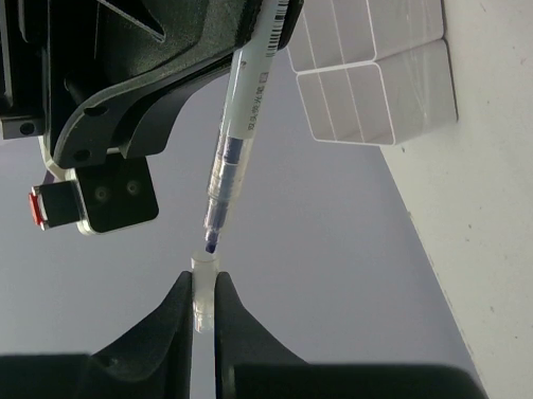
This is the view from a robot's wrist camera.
Question: Looking at the picture, what's the actual width of the white divided container at (x=392, y=100) (m)?
Answer: 0.097

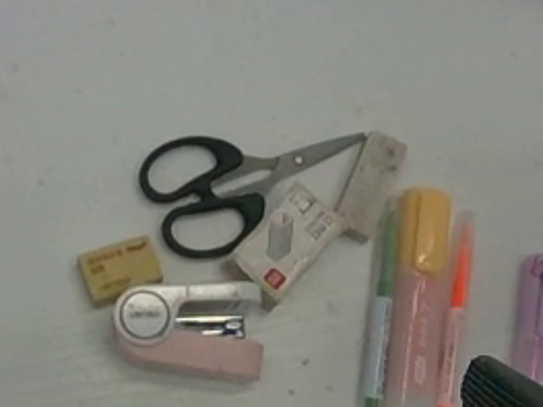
Question: Looking at the picture, what's the actual width of the pink stapler at (x=172, y=327) (m)?
Answer: 0.036

